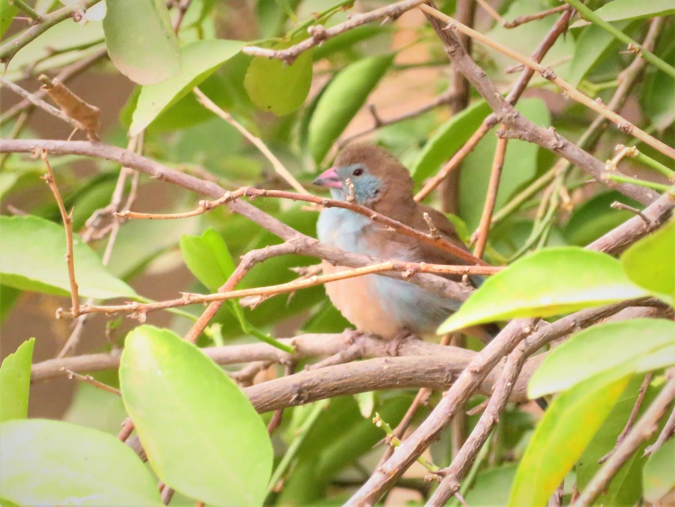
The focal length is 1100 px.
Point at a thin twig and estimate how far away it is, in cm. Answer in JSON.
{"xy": [290, 287], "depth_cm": 37.4}
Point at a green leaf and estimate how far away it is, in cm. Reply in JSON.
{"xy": [545, 287], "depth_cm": 30.6}
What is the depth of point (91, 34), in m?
0.49
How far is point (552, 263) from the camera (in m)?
0.31
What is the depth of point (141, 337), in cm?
34.9
